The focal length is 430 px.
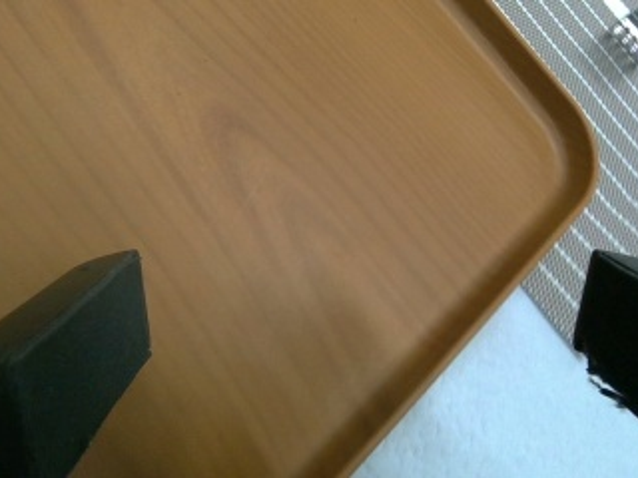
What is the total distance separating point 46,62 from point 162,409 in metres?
0.113

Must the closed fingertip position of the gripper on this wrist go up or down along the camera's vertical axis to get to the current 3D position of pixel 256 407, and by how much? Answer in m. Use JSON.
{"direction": "down", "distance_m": 0.044}

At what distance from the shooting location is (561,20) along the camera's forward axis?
0.209m

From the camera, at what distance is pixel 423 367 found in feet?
0.468

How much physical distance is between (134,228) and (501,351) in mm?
135

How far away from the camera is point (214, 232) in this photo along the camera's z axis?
138mm

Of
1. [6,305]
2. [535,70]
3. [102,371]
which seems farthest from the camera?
[535,70]

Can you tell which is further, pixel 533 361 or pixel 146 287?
pixel 533 361

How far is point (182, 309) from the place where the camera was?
0.428 ft

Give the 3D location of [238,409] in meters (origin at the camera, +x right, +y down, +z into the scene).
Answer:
(-0.024, 0.051, 0.129)

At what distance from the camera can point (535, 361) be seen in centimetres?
16.4

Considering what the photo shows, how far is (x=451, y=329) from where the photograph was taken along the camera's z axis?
0.150m

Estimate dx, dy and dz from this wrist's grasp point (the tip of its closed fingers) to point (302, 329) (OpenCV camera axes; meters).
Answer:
(-0.015, 0.023, 0.027)

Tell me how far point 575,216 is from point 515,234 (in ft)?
0.076

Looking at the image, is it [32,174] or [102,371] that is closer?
[102,371]

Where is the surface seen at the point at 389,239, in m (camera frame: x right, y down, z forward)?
(0.025, 0.000, 0.154)

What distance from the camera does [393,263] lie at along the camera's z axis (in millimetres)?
153

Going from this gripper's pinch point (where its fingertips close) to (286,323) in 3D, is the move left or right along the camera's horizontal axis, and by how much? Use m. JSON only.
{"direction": "left", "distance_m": 0.020}

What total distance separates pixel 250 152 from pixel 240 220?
0.079 feet

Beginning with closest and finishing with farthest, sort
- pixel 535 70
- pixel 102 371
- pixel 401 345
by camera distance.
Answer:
pixel 102 371, pixel 401 345, pixel 535 70

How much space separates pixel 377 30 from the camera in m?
0.173

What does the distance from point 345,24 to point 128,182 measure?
4.04 inches

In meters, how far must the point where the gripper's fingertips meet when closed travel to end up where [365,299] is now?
0.038

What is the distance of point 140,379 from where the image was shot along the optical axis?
0.123m

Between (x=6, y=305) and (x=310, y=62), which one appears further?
(x=310, y=62)

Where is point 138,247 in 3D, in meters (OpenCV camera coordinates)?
(-0.055, 0.003, 0.131)

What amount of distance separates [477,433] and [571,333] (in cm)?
5.6
